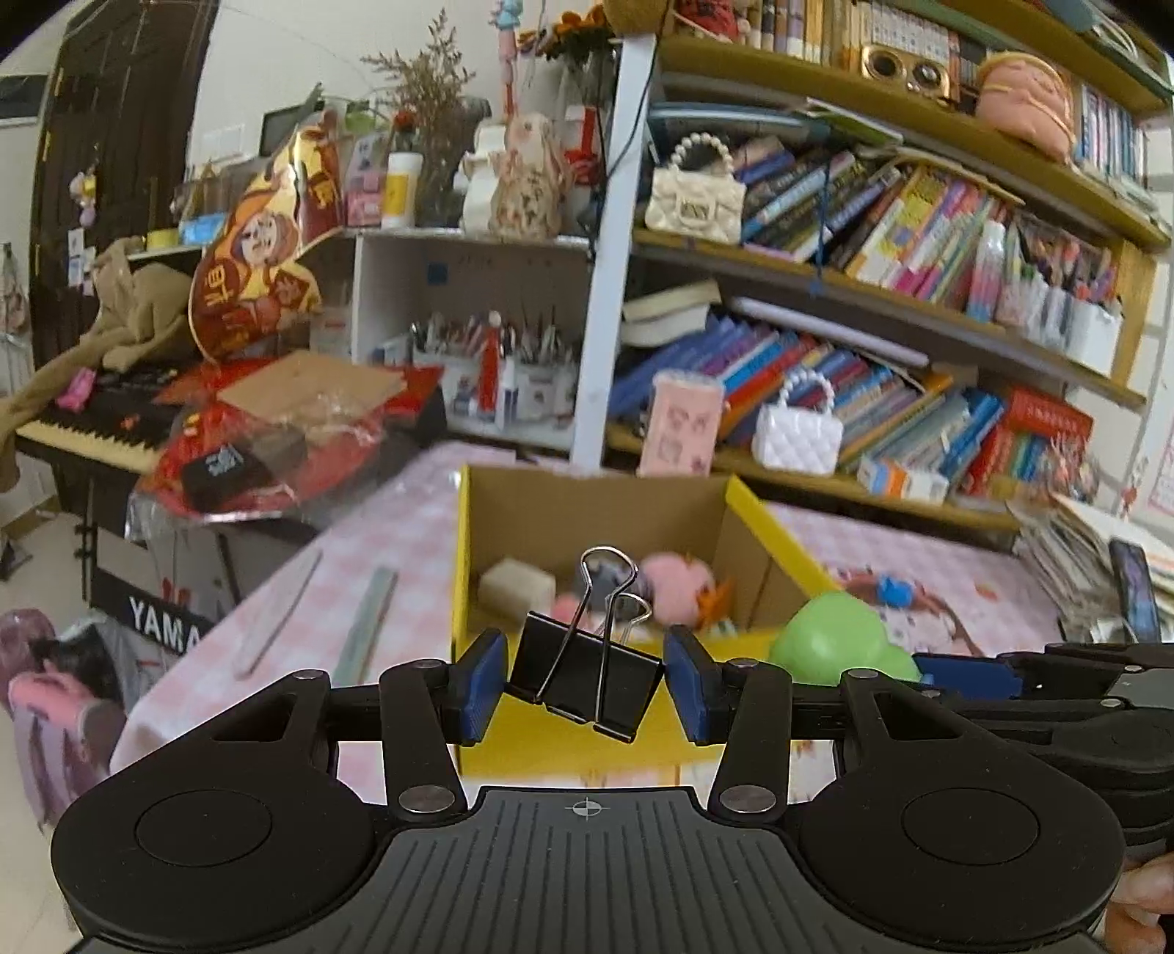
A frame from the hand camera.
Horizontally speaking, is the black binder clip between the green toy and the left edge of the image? yes
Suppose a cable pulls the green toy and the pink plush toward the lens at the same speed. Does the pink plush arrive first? no
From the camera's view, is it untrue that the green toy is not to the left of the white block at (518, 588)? no
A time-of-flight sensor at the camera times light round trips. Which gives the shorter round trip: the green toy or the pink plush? the green toy
